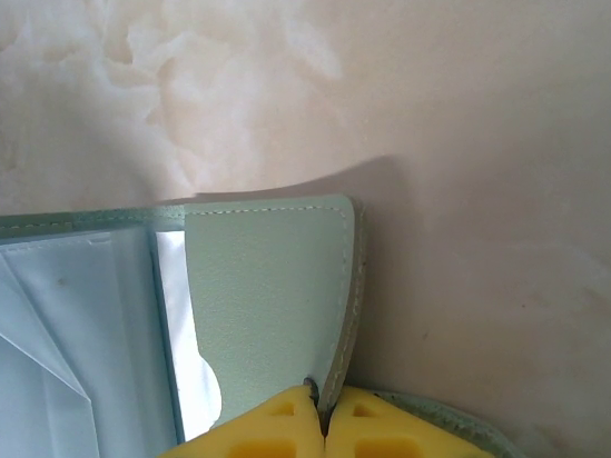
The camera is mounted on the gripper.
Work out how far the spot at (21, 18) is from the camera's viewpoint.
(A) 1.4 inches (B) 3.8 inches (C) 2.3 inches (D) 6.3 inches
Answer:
(D) 6.3 inches
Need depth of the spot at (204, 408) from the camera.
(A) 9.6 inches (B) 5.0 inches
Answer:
(B) 5.0 inches
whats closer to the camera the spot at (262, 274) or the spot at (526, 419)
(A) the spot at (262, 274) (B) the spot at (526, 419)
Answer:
(B) the spot at (526, 419)
